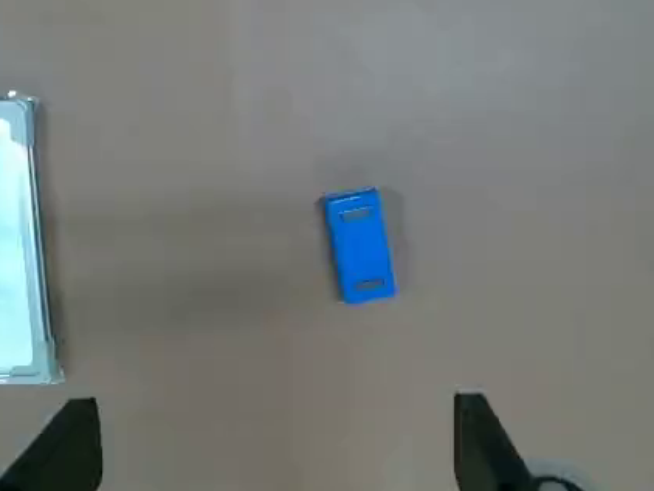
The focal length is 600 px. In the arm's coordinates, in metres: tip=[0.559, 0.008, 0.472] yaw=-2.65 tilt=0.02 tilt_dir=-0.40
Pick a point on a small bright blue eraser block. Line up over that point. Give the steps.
Small bright blue eraser block: at (355, 220)
Where the gripper would land: (314, 196)
Offset right in the image: about 0.041 m
Offset up in the image: about -0.019 m
Image right, in the arm's axes = (cos(yaw), sin(yaw)) = (cos(-2.65), sin(-2.65)) = (-0.882, -0.472)
Image up, in the arm's axes = (-sin(yaw), cos(yaw)) = (0.472, -0.882)
Move = offset right * image right + offset up * image up = 0.041 * (-0.882, -0.472) + (-0.019) * (0.472, -0.882) = (-0.045, -0.003) m
New position = tip + move = (0.559, 0.008) + (-0.045, -0.003) = (0.514, 0.005) m
Length of the move = sqrt((-0.045)^2 + (-0.003)^2) = 0.045 m
Lined up before moving (within 0.02 m)? 0.045 >= 0.02, so no
